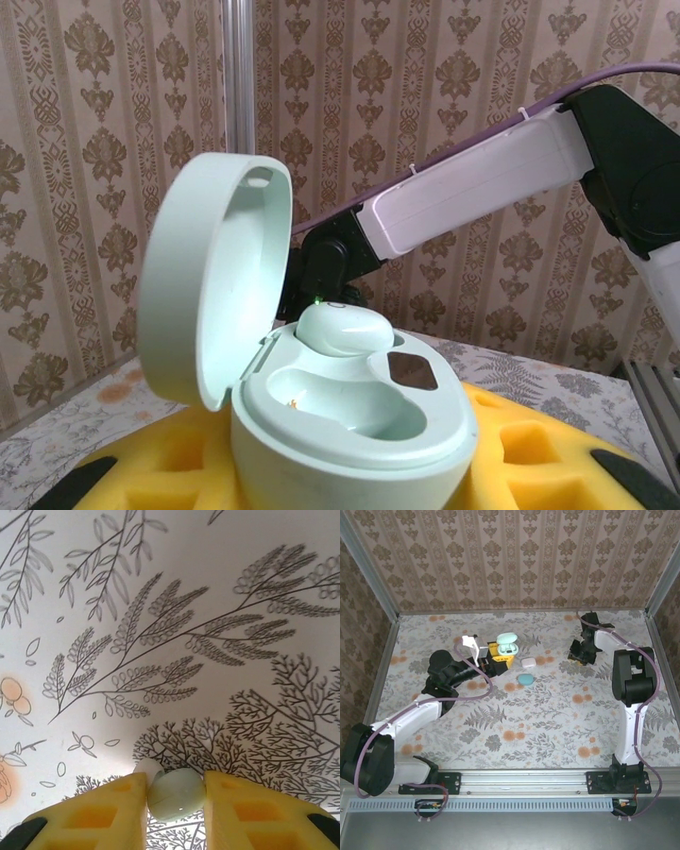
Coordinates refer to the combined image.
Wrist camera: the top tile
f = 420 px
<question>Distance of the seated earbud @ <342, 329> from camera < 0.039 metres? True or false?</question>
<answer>False</answer>
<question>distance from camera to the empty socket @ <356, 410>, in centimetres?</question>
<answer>6.9 centimetres</answer>
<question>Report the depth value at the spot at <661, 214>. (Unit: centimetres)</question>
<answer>28.6 centimetres</answer>
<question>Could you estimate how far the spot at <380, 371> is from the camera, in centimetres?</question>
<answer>7.2 centimetres</answer>
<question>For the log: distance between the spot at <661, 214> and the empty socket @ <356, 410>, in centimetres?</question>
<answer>31.4 centimetres</answer>
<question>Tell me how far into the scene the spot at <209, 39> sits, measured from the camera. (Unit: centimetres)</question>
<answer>70.5 centimetres</answer>
